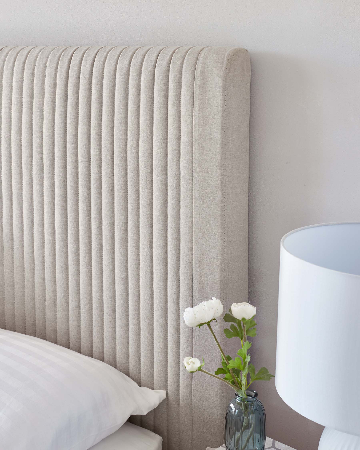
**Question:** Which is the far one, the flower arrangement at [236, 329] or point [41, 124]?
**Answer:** Point [41, 124].

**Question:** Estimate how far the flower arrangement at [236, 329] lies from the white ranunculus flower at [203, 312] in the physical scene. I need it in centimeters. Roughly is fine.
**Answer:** 9 cm.

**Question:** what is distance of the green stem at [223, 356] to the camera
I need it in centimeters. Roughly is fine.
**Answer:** 121 cm.

